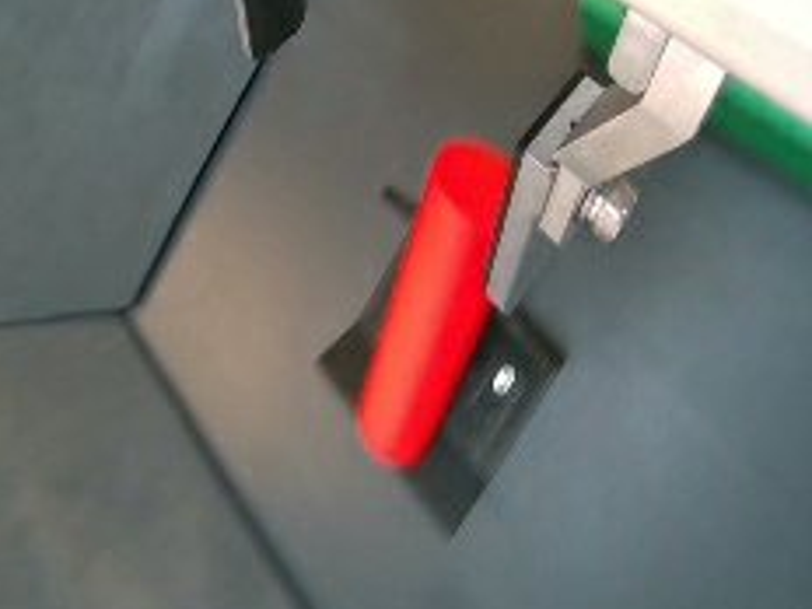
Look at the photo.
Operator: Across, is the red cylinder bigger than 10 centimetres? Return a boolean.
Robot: false
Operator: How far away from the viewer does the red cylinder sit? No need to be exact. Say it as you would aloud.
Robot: twenty-seven centimetres
